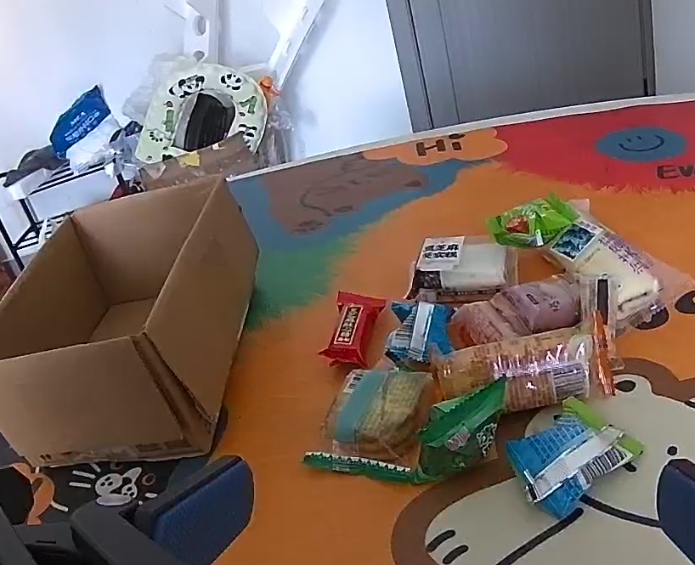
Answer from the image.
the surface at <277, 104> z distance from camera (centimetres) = 191.8
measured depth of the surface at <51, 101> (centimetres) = 212.6
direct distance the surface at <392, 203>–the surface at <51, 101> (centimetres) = 201.5
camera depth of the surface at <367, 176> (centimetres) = 66.1
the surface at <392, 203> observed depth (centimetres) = 59.7
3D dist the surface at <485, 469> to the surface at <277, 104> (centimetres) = 175.5
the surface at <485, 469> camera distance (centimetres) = 31.6
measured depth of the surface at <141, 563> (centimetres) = 7.3
